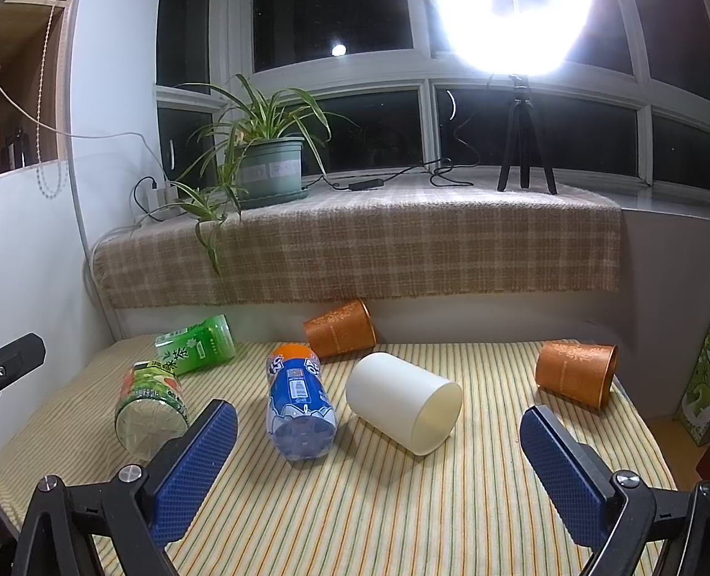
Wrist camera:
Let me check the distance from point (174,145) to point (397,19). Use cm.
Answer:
87 centimetres
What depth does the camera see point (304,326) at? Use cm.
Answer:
45 centimetres
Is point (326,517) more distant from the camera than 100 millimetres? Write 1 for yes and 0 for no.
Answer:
1
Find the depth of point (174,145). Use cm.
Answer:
88 centimetres
